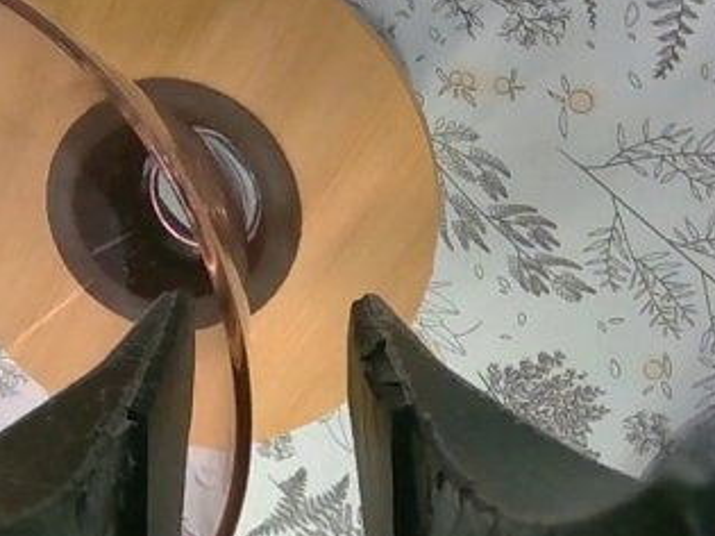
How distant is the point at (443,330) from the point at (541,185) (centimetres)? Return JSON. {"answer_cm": 6.9}
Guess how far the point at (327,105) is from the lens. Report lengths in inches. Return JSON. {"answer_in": 7.4}
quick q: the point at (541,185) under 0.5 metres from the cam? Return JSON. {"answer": true}
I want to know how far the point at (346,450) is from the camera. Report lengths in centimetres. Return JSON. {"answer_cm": 8.6}
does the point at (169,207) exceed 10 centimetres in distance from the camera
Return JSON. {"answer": true}
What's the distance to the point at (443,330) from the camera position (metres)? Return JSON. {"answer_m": 0.356}
